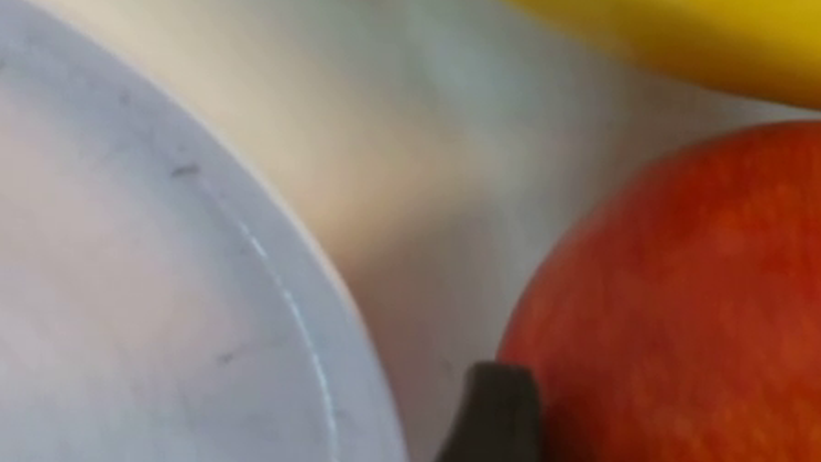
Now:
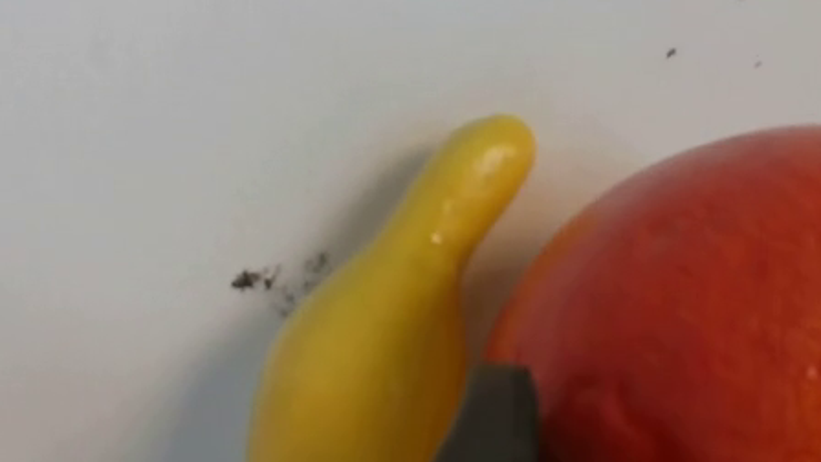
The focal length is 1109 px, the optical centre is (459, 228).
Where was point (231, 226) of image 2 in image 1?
out of view
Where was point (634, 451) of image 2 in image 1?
moved
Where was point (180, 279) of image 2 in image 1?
out of view
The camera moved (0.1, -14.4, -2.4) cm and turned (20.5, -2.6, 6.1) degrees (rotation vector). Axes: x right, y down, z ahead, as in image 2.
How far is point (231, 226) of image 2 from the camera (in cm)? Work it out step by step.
In image 1: out of view, so can't triangulate
Estimated depth ≈ 18.4 cm
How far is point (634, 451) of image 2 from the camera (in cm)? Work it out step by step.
In image 1: it moved, so can't triangulate
Estimated depth ≈ 9.4 cm
